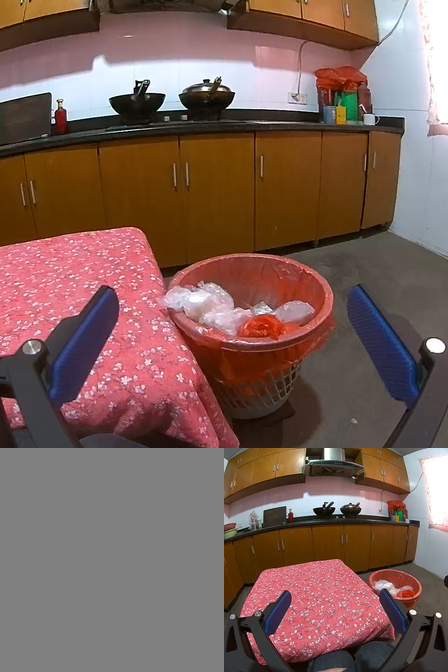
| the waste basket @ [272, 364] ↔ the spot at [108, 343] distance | 23 centimetres |
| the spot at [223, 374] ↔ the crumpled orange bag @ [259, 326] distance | 9 centimetres |
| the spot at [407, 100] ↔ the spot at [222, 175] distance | 144 centimetres |
